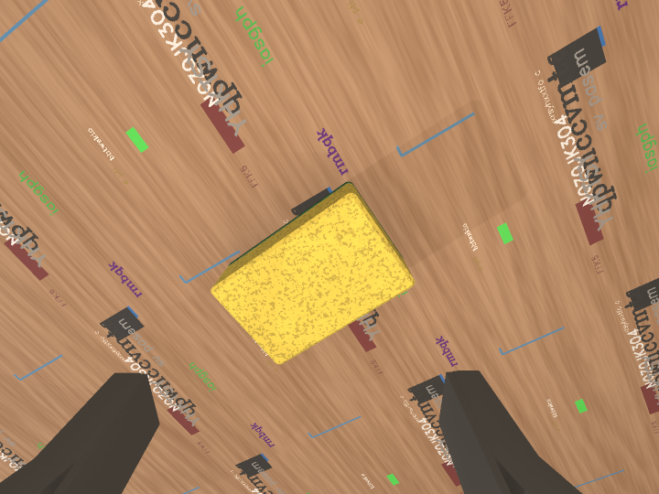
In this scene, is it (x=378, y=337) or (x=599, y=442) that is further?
(x=599, y=442)

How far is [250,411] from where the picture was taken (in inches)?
10.23

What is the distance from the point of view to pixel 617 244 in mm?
210

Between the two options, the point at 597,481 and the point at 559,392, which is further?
the point at 597,481

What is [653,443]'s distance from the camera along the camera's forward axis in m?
0.266

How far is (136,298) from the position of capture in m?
0.227

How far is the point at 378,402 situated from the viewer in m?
0.255

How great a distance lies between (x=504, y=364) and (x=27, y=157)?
0.335 meters

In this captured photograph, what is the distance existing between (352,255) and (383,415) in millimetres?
155

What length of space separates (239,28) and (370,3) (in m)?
0.067

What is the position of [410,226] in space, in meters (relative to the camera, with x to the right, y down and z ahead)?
(0.050, -0.013, 0.207)

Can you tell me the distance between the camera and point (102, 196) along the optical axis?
203 millimetres

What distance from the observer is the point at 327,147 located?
19.2cm

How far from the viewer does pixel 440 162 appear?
0.635 ft

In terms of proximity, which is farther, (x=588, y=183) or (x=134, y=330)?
(x=134, y=330)

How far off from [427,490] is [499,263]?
213 millimetres

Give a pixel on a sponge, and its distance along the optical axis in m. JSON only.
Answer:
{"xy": [313, 275], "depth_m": 0.178}

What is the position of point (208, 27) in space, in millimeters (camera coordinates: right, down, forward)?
(-62, -112, 172)
